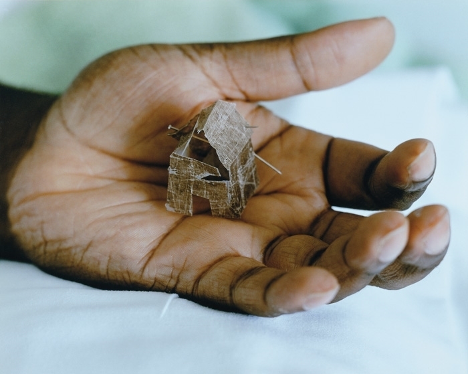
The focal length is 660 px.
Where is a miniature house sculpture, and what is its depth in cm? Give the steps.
Position in the image: (212, 163)
Opposite edges: (191, 214), (226, 102)
Apparent span = sqrt((226 - 191)^2 + (214 - 102)^2) = 117 px
Real span: about 3.9 cm
Distance = focal length * real span / apparent span = 660 * 3.9 / 117 = 22.0 cm
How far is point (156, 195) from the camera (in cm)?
24.2
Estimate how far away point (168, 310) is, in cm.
20.7
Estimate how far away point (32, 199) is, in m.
0.245
